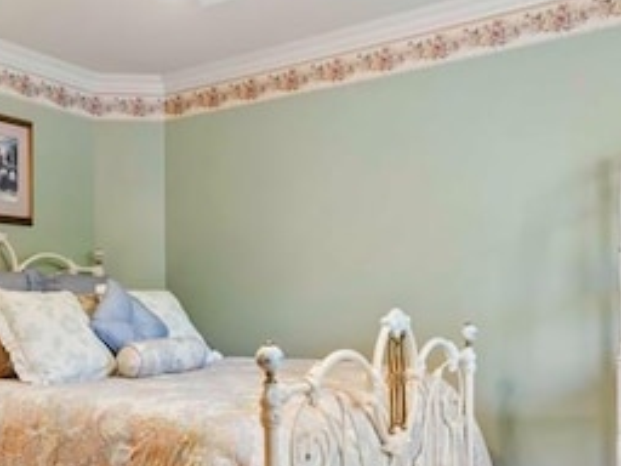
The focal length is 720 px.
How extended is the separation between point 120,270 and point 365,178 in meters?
1.67

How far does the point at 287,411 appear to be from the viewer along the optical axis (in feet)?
6.51

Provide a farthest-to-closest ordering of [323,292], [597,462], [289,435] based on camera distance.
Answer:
[323,292] → [597,462] → [289,435]

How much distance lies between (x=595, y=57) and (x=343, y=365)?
1.76 meters

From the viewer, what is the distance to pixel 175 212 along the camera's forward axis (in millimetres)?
4595

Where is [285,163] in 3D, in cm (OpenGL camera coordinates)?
(-17, 39, -421)

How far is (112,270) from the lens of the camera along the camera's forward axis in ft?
14.7

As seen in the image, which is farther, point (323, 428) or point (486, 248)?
point (486, 248)

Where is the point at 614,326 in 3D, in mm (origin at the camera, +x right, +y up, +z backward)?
(1289, -419, -3361)

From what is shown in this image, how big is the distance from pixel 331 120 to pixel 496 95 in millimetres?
865

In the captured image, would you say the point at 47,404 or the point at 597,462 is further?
the point at 597,462

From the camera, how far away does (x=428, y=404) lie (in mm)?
2702

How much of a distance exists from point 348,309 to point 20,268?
182 centimetres

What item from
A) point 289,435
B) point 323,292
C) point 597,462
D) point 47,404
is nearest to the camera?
point 289,435

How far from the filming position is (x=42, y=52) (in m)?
4.05

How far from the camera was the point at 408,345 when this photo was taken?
2.48m

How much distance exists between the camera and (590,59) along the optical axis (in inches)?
138

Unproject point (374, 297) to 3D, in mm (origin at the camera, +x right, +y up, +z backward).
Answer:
(315, -348, -3887)

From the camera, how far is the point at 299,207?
4.15 metres

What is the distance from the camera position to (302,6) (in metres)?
3.65

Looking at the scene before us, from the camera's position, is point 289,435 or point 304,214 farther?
point 304,214

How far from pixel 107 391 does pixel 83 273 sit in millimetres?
1996

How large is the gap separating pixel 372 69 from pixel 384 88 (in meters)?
0.13
